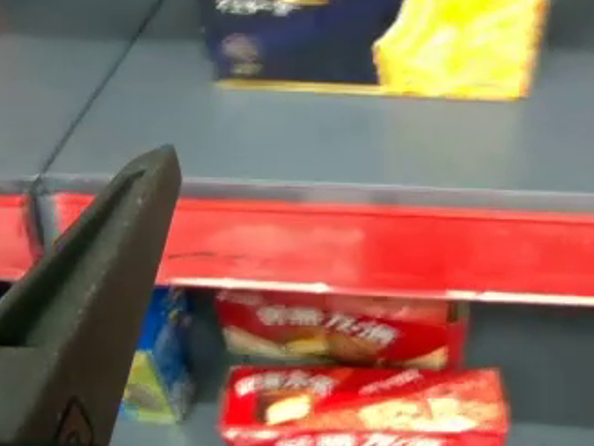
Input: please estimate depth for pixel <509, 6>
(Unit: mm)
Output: 262 millimetres
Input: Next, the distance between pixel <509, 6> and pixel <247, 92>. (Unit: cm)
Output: 13.9 centimetres
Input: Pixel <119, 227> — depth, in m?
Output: 0.102 metres
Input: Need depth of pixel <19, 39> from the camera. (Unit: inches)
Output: 14.9 inches
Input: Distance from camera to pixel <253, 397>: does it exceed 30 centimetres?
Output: yes
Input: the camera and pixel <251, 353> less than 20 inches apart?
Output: no
